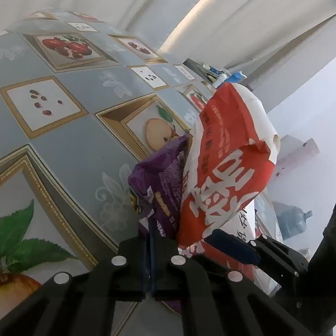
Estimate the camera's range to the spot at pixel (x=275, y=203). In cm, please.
roughly 149.2 cm

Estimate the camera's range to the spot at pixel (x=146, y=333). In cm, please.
roughly 8.1 cm

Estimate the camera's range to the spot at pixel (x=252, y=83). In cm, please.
roughly 129.4 cm

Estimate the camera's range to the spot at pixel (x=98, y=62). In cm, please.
roughly 20.9 cm

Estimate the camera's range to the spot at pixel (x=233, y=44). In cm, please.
roughly 97.9 cm

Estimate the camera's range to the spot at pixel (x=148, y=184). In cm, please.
roughly 11.1 cm

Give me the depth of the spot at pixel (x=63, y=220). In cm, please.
roughly 9.1 cm

